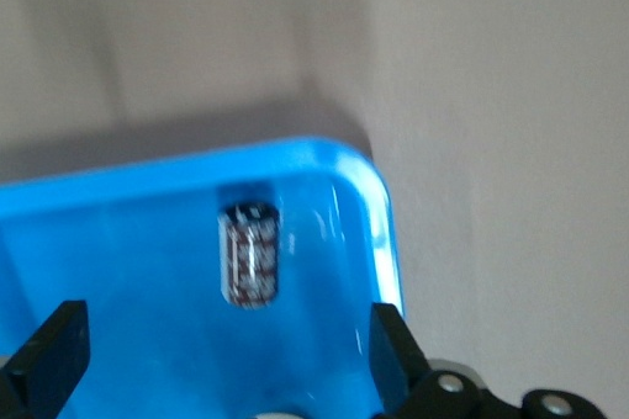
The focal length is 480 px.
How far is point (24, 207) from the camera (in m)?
0.225
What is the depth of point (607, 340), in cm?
26.2
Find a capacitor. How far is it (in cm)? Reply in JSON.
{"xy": [249, 252], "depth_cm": 23.0}
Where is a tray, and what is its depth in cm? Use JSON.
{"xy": [46, 254], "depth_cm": 27.4}
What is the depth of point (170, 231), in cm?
26.1
